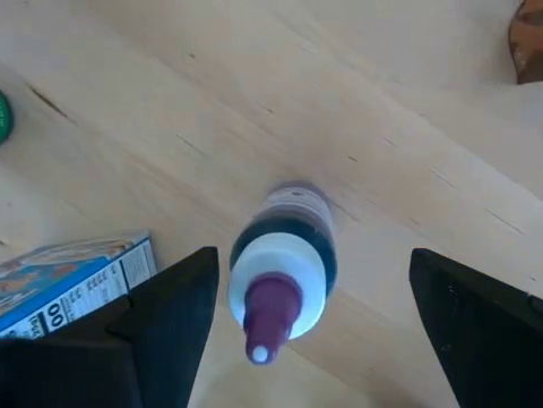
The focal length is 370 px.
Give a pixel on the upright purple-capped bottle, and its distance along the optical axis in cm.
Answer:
[279,272], 9.8 cm

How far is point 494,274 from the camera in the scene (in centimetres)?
18.6

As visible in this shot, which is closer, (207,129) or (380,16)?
(380,16)

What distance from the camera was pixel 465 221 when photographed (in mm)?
182

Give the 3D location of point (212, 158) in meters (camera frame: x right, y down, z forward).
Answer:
(-0.031, -0.024, 0.193)

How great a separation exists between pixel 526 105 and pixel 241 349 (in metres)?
0.20

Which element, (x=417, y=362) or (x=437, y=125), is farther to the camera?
(x=417, y=362)

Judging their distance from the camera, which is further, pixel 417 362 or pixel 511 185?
pixel 417 362

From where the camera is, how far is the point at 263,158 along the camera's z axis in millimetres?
189

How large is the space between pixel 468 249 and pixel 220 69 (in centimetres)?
15.6

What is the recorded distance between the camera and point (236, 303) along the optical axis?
101 millimetres

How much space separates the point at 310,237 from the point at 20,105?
7.19 inches

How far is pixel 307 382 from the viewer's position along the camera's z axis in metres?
0.21

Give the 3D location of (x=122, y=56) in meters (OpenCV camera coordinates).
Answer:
(-0.075, -0.075, 0.188)

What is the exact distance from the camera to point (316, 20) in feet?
0.56

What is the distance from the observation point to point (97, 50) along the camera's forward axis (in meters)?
0.19

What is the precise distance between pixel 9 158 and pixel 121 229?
74 mm

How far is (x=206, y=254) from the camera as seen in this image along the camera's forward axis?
0.10 m
